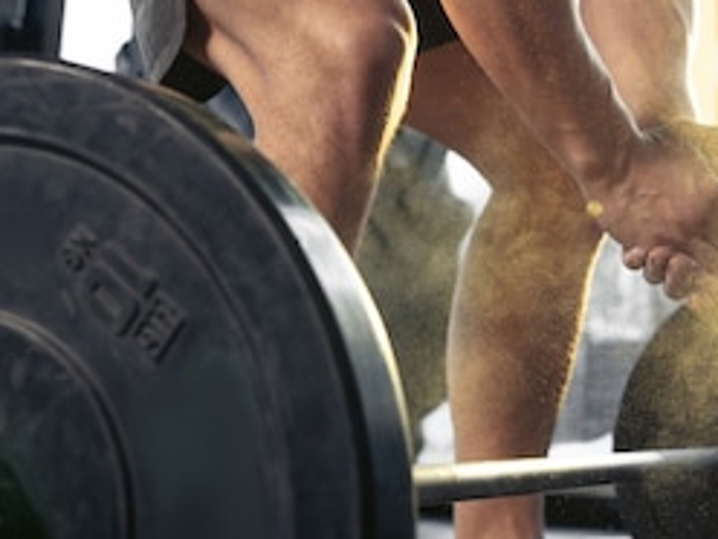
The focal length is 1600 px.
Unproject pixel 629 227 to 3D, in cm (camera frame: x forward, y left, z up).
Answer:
(126, -21, 3)

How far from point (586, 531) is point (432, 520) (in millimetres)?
607

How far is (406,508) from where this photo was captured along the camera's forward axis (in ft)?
2.41

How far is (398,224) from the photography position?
417cm

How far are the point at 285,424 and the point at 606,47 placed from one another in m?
0.90

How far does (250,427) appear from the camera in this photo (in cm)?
75

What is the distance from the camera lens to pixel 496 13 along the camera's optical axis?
1.15 m

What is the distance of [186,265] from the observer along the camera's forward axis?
766mm

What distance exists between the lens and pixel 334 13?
4.00 feet

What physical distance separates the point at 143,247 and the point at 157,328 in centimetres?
4

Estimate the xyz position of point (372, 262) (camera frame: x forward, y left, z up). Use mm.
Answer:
(4106, -34, 18)

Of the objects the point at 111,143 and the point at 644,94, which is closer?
the point at 111,143

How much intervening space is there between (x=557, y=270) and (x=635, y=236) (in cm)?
41

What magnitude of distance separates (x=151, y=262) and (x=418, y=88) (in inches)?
39.0

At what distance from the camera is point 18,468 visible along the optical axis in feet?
2.63

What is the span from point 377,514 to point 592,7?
96 cm

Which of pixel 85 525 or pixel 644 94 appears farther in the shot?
pixel 644 94

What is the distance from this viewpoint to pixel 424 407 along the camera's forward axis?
418 cm

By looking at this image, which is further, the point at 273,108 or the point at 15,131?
the point at 273,108

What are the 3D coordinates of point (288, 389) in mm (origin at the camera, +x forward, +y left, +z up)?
(731, 32, -55)

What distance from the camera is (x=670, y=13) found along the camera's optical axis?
1534 millimetres
